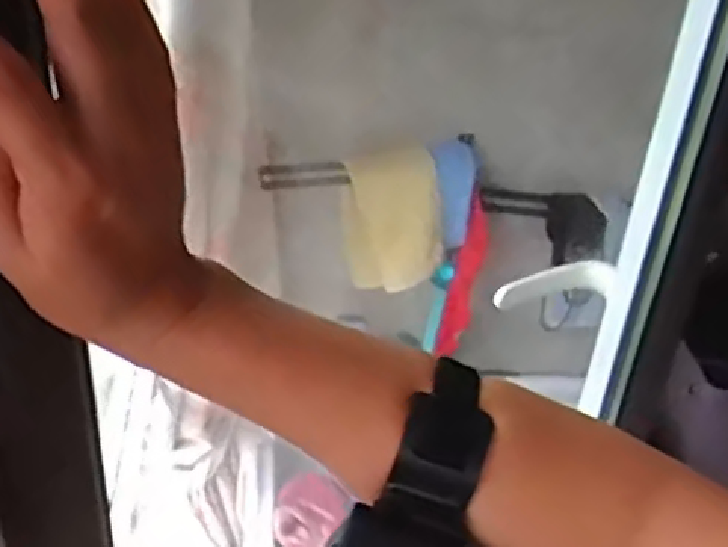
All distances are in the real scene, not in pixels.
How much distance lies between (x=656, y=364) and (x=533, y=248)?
17.47 inches

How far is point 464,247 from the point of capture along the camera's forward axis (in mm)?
1597

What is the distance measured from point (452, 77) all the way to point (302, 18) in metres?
0.345

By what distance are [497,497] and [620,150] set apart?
118.4cm

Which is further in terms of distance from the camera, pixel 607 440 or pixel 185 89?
pixel 185 89

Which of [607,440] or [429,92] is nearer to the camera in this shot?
[607,440]

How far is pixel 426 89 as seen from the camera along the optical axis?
5.371 ft

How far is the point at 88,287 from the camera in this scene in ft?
1.050

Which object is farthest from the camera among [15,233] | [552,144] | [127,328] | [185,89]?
[552,144]

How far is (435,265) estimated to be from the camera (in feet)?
5.196

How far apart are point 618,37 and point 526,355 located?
0.696 m

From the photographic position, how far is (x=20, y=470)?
42.8 cm

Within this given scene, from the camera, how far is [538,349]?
5.688 ft

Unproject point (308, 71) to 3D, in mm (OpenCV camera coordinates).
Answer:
(-113, -415, 1786)

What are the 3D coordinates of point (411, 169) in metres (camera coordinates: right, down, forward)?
(0.084, -0.181, 1.512)

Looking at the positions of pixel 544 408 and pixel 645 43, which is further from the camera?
pixel 645 43

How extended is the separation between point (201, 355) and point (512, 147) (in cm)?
132.8

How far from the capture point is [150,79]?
1.082 feet

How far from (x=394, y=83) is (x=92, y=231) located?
143.0 cm

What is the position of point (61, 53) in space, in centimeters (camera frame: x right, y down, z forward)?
(-10.3, -7.4, 29.8)

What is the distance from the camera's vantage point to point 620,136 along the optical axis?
1.421 meters

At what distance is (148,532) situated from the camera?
1637mm

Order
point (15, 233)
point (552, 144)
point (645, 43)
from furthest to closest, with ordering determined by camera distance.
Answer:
point (552, 144) → point (645, 43) → point (15, 233)
